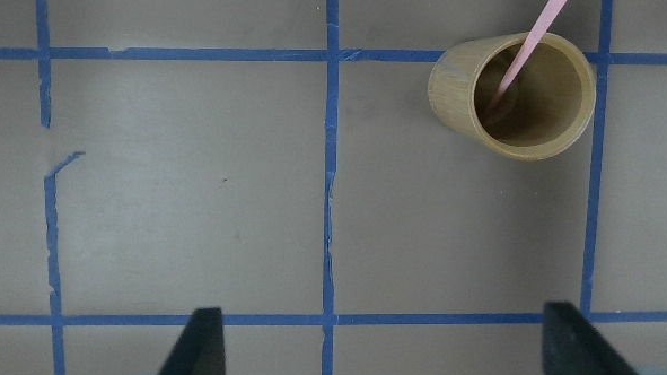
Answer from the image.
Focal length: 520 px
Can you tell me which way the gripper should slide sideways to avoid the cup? Left
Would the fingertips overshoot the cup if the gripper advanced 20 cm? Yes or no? No
